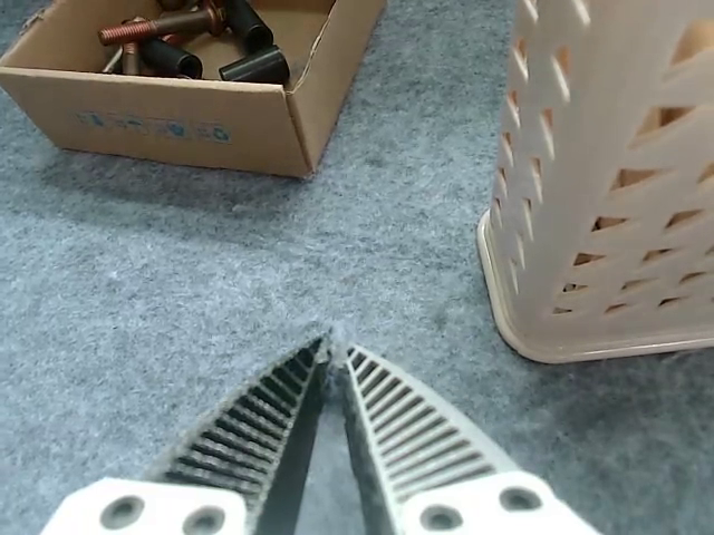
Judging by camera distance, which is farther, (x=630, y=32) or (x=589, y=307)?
(x=589, y=307)

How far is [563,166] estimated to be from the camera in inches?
4.38

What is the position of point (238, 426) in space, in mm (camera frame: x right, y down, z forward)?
(-23, 31, 97)

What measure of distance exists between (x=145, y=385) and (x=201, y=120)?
0.372 ft

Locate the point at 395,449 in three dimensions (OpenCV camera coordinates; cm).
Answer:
(0.7, 3.3, 9.3)

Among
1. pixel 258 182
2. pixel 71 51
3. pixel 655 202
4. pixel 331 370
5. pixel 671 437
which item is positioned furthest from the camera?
pixel 71 51

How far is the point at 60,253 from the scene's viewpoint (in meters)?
0.236

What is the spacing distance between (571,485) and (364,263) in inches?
4.26

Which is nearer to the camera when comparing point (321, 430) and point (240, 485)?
point (240, 485)

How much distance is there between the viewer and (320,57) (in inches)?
8.60

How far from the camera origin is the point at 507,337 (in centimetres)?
18.2

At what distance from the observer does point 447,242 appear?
0.691 feet

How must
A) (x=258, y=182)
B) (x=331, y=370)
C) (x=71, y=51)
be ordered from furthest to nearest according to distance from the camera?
(x=71, y=51) > (x=258, y=182) > (x=331, y=370)

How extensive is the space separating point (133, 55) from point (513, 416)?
0.267 meters

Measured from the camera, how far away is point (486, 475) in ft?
0.273

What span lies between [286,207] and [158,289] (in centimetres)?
6.6

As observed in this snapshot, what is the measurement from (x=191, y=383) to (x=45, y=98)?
156 millimetres

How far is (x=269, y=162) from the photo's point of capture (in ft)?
0.769

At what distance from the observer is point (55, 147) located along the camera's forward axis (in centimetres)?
27.7

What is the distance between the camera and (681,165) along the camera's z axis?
9.7cm

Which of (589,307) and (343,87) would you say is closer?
(589,307)

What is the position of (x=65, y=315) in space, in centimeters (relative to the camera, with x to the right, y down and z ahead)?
(-12.4, 2.1, 21.6)

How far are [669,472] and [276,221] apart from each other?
0.174 metres
